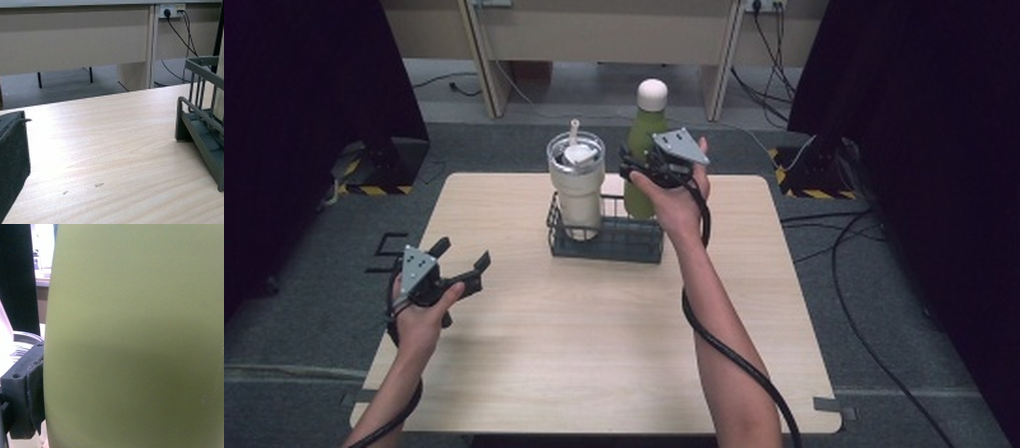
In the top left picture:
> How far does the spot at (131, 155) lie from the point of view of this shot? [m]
0.316 metres.
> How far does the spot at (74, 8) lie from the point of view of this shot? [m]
1.449 metres.
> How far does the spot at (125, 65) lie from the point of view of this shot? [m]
2.148 metres.
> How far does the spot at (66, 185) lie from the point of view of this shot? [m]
0.273 metres.
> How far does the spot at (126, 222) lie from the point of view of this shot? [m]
0.231 metres.
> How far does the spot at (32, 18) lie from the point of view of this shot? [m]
1.413 metres.
